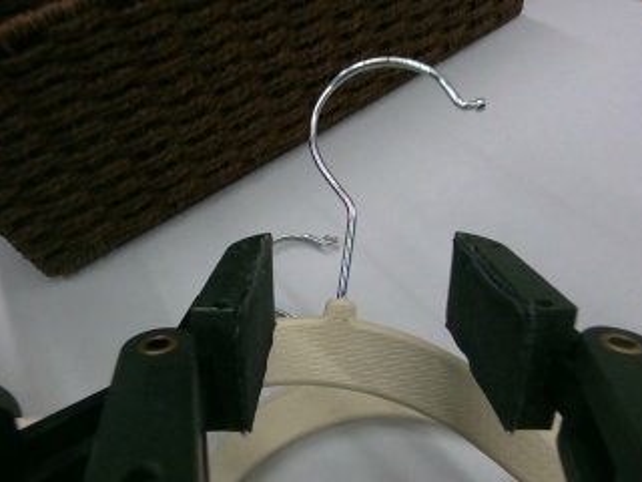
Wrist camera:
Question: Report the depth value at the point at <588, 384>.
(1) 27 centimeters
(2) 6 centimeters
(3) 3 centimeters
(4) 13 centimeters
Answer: (2)

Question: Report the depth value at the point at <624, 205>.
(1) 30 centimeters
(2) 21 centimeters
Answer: (2)

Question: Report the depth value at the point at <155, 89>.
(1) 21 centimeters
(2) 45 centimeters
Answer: (1)

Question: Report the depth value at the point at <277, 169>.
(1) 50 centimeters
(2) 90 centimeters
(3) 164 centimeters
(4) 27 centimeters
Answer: (4)

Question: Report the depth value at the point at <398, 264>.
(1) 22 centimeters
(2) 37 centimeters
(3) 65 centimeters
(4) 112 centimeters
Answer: (1)

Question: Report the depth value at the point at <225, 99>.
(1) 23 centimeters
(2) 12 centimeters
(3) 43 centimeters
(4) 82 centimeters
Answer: (1)

